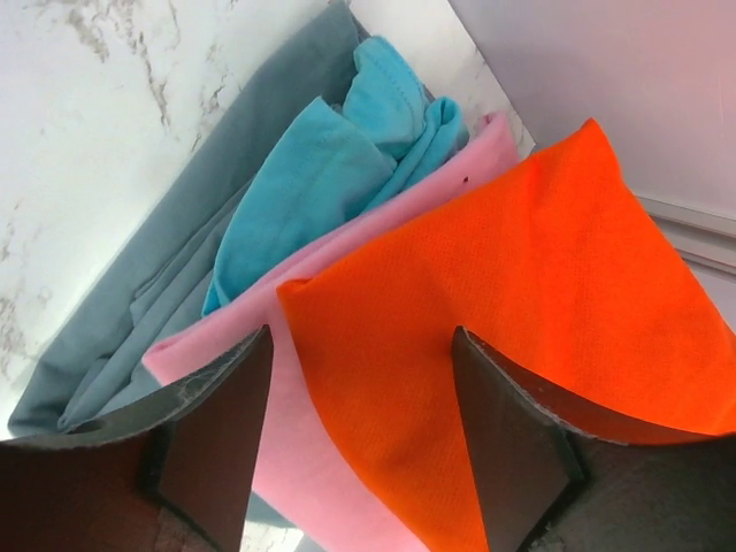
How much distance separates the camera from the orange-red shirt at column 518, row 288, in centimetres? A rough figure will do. 18 centimetres or so.
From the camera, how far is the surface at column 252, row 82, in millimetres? I'd say 185 millimetres.
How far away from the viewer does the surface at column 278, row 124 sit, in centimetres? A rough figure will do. That's 19 centimetres.
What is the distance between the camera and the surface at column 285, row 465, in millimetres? 164 millimetres.
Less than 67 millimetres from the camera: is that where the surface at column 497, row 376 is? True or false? false
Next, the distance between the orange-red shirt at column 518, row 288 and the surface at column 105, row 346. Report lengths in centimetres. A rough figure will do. Somewhere around 17 centimetres.
